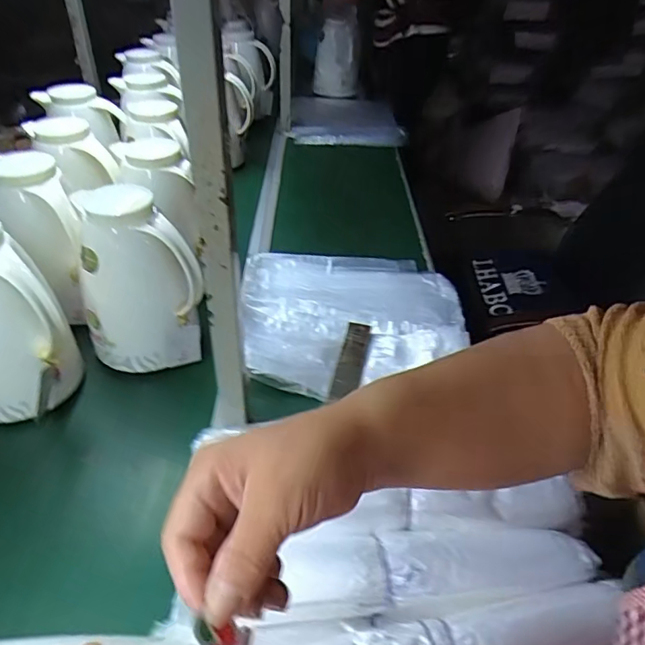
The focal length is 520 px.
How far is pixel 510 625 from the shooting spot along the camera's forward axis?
443 mm

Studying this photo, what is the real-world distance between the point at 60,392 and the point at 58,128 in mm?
488

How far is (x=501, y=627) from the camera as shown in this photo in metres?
0.443

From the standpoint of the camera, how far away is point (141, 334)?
2.481 ft

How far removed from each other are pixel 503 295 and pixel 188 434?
90.2 centimetres

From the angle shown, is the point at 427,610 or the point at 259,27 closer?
the point at 427,610

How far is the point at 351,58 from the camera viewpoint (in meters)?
1.900

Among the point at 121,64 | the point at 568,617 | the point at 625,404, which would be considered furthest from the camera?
the point at 121,64

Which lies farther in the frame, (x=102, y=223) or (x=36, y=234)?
(x=36, y=234)

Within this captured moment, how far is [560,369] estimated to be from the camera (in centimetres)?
32.5

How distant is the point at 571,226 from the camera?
1659 mm

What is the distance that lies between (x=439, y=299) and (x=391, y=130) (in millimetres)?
935

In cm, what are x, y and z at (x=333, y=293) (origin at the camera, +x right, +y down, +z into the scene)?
(2.1, -5.3, 96.8)

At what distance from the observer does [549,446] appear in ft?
1.039

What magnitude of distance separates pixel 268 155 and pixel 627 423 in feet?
4.885

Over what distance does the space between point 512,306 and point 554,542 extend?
2.832ft

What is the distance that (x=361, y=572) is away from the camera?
478 mm

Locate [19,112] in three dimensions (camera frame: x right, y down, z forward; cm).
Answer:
(-93.4, -64.9, 160.8)

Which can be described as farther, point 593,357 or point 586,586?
point 586,586

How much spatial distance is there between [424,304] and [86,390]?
59.5 centimetres

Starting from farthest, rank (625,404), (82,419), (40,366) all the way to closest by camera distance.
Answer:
(82,419)
(40,366)
(625,404)

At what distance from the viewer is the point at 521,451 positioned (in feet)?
1.021

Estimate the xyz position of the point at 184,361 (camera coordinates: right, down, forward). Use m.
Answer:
(-0.213, 0.060, 0.806)
